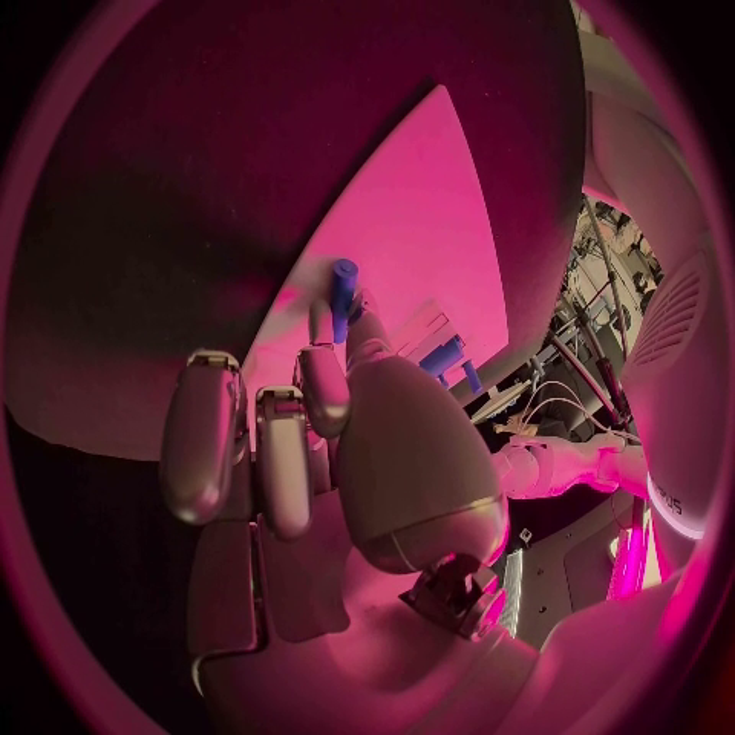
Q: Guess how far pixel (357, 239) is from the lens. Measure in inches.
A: Pixel (357, 239) sits 4.3 inches from the camera.
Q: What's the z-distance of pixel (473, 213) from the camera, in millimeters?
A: In camera coordinates, pixel (473, 213) has a depth of 115 millimeters.
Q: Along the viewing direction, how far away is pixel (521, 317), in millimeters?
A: Relative to the camera, pixel (521, 317) sits at a depth of 285 millimeters.
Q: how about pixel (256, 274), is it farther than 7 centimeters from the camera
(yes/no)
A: yes
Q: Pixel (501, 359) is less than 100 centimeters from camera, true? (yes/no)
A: yes
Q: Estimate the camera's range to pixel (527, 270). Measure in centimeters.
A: Seen from the camera, pixel (527, 270) lies at a depth of 18.9 centimeters.
